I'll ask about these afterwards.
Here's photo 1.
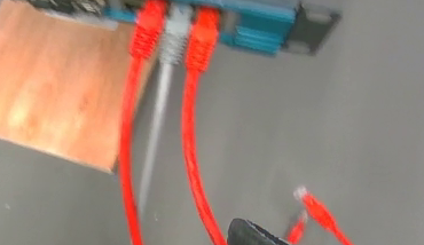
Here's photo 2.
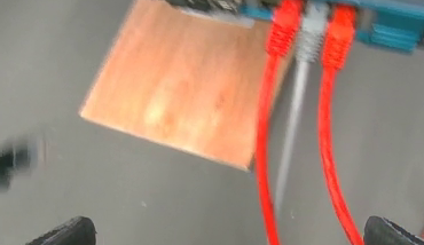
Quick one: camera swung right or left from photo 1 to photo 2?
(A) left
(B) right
(A)
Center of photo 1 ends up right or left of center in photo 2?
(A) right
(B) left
(A)
